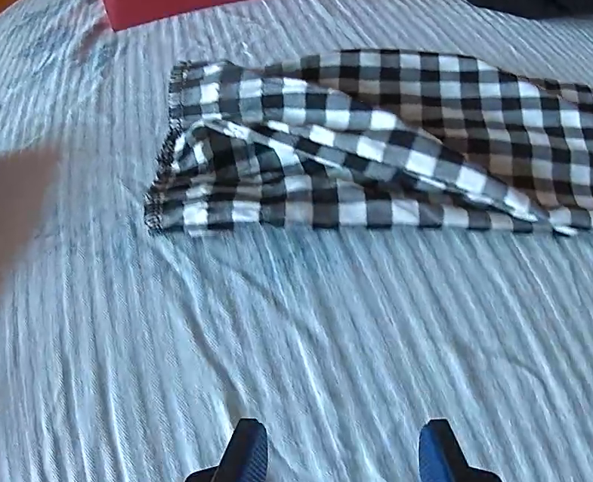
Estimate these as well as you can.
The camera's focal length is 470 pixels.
Prompt: Give me the direct distance from the bedsheet at (314, 344) to the spot at (495, 155).
Response: 4.5 inches

Prompt: which one closer to camera, the spot at (495, 155) or the bedsheet at (314, 344)?
Response: the bedsheet

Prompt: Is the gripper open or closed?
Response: The gripper is open.

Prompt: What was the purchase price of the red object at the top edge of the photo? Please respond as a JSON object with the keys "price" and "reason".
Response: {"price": null, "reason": "The price cannot be determined from the photo."}

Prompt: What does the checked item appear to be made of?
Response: The checked item appears to be made of woven fabric.

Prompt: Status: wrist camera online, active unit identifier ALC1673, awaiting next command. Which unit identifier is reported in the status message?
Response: The reported unit identifier is ALC1673.

Prompt: What's the z-distance of pixel (212, 304) from the camera?
Response: 6.9 inches

